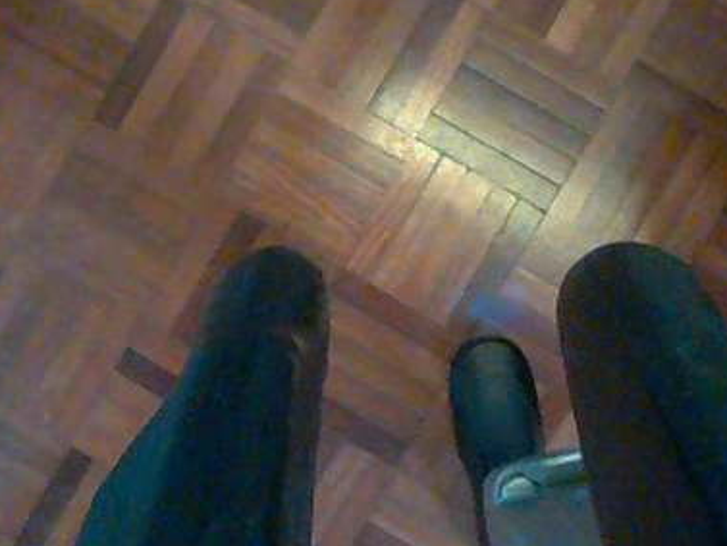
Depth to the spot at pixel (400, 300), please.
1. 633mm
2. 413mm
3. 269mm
1

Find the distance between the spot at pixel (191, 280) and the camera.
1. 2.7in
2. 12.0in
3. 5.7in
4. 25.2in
4

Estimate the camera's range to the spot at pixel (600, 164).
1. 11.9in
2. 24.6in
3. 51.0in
2

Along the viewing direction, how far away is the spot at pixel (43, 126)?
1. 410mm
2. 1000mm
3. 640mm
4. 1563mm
3

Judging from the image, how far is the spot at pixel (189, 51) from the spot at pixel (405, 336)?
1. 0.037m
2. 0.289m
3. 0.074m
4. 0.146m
2

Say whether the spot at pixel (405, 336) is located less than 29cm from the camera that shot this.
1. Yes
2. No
2

